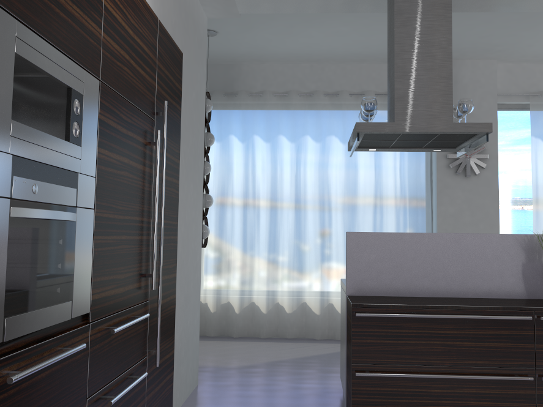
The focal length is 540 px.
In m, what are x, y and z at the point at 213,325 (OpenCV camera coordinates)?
(-0.72, 1.51, 6.76)

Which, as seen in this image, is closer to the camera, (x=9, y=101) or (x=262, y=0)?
(x=9, y=101)

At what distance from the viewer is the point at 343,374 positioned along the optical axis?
4085mm

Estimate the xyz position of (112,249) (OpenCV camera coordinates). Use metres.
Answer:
(-0.71, 0.20, 2.45)

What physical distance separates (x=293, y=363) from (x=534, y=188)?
147 inches

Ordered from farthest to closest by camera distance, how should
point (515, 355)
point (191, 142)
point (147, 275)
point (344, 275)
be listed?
point (344, 275) > point (191, 142) > point (515, 355) > point (147, 275)

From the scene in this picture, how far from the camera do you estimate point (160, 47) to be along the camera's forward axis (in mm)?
3168

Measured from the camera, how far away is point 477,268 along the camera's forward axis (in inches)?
148

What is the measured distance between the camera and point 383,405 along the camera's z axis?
10.8 feet

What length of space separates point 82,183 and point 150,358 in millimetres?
1318

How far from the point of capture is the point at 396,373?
3252mm

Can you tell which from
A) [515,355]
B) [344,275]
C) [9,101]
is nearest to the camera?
[9,101]

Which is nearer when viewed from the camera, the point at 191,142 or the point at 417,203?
the point at 191,142

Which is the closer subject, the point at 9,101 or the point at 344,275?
the point at 9,101

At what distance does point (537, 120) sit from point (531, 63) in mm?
752

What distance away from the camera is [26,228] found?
1.72m

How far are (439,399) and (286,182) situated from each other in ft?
13.0

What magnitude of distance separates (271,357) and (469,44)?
415 cm

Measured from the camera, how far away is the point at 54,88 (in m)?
2.03

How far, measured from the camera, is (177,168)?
11.8 ft

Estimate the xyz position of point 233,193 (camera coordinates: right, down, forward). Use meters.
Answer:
(-0.48, -0.13, 6.92)

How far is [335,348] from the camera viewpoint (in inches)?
244

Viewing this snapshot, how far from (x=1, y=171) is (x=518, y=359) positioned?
9.81 feet
